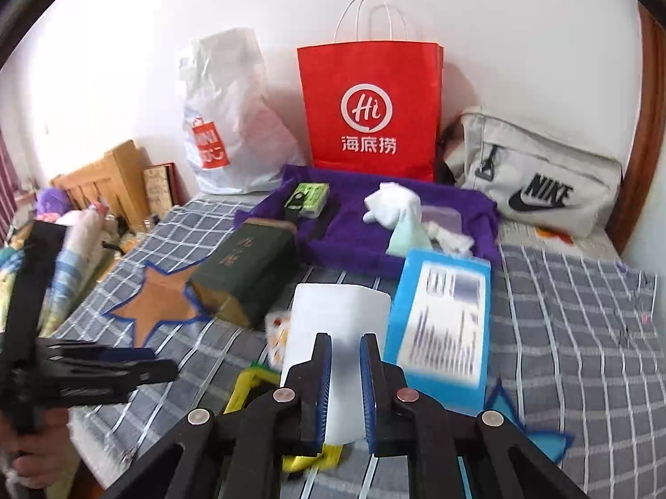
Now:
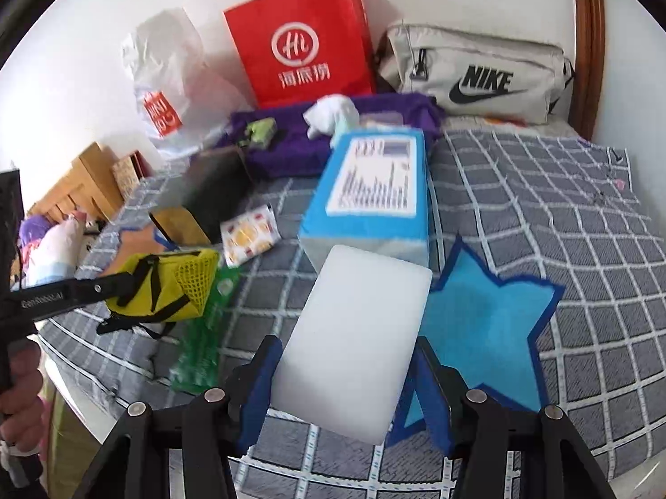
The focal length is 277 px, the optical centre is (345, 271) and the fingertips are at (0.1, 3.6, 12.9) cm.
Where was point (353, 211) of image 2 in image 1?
[424, 371]
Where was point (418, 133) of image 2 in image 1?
[486, 267]
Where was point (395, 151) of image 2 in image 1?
[466, 293]
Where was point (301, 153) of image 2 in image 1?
[361, 253]
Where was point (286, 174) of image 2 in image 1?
[340, 267]
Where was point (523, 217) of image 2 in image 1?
[558, 366]
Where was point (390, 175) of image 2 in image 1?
[460, 328]
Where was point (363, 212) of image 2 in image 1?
[433, 374]
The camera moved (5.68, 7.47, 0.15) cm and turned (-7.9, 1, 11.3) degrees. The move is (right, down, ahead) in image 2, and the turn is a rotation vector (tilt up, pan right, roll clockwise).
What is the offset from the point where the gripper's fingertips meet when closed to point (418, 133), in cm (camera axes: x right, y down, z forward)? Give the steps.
In image 1: (486, 267)
Lens distortion: too large to triangulate
Depth ≈ 24.7 cm
Right of the camera ≈ 7.3 cm
Down from the camera ≈ -13.8 cm
From the fingertips = (right, down, depth) - fingertips = (7.3, -13.8, 24.7) - (0.1, 3.6, 12.9) = (7.2, -17.4, 11.8) cm
Between the fingers? no
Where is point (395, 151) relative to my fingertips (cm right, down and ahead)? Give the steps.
In image 1: (466, 293)
Lens distortion: too large to triangulate
Depth ≈ 22.9 cm
Right of the camera ≈ 4.5 cm
Down from the camera ≈ -10.8 cm
From the fingertips = (right, down, depth) - fingertips = (4.5, -10.8, 22.9) - (0.1, 3.6, 12.9) = (4.4, -14.4, 10.0) cm
Between the fingers? no
